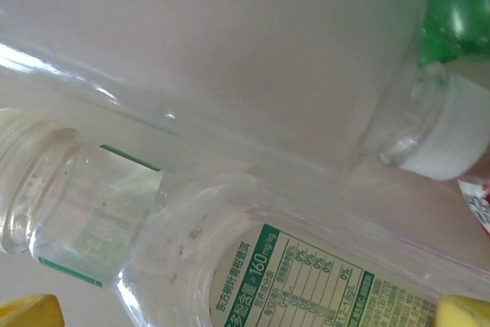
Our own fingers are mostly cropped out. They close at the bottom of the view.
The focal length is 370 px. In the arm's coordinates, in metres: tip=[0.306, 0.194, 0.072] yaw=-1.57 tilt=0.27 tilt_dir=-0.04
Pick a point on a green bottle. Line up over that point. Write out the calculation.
Green bottle: at (486, 8)
Where the gripper would land: (246, 315)
Offset right in the image ~ 0.056 m
Offset up in the image ~ 0.075 m
Image right, in the arm's axes = (cos(yaw), sin(yaw)) = (cos(-1.57), sin(-1.57)) = (0.001, -1.000)
Image up, in the arm's axes = (-sin(yaw), cos(yaw)) = (1.000, 0.001)
Move = offset right * image right + offset up * image up = 0.056 * (0.001, -1.000) + 0.075 * (1.000, 0.001) = (0.075, -0.056) m
Goal = tip + move = (0.306, 0.194) + (0.075, -0.056) = (0.381, 0.138) m
Length of the move = sqrt(0.075**2 + (-0.056)**2) = 0.094 m
Lined up already (within 0.02 m)? 0.094 >= 0.02, so no
